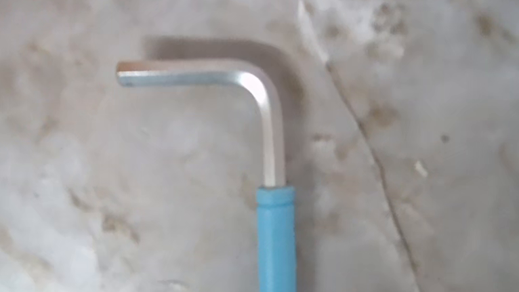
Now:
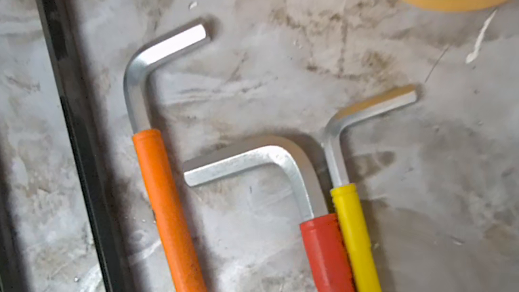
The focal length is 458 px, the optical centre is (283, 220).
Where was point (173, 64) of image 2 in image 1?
out of view
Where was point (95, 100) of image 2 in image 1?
out of view
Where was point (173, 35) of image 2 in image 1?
out of view
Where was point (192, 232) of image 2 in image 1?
out of view
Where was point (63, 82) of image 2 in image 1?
out of view
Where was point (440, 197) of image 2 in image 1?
out of view
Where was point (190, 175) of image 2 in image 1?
out of view
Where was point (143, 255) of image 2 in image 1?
out of view
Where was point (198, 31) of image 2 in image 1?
out of view
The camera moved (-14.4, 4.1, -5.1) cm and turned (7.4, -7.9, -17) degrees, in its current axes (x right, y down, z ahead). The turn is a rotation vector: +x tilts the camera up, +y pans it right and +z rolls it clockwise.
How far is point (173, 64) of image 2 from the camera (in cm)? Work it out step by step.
Match in image 1: out of view, so can't triangulate
Depth by eye ≈ 18.8 cm
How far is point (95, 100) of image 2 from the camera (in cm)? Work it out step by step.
Match in image 1: out of view, so can't triangulate
Depth by eye ≈ 19.6 cm
